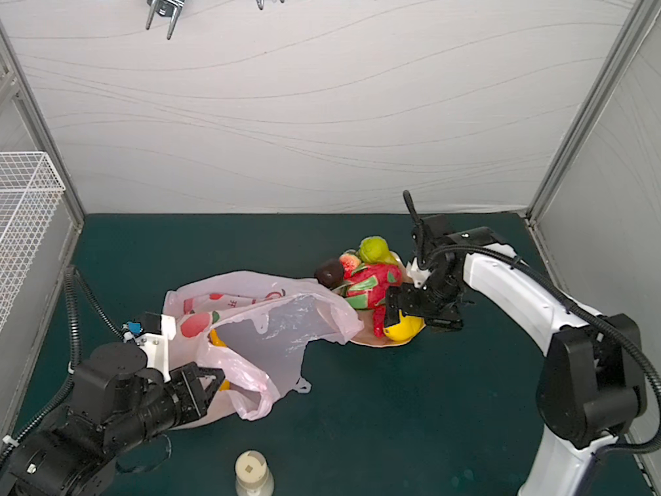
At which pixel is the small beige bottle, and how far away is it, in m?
(255, 484), 0.737 m
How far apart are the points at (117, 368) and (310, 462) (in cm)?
50.9
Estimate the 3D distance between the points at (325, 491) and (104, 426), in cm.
47.7
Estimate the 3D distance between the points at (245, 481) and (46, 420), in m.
0.345
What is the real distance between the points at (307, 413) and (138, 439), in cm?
43.5
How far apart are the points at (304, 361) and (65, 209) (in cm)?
74.1
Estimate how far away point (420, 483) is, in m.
0.827
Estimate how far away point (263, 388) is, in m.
0.683
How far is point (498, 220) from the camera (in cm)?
127.1
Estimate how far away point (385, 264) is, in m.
1.044
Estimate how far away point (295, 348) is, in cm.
96.5
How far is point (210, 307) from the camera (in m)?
0.922
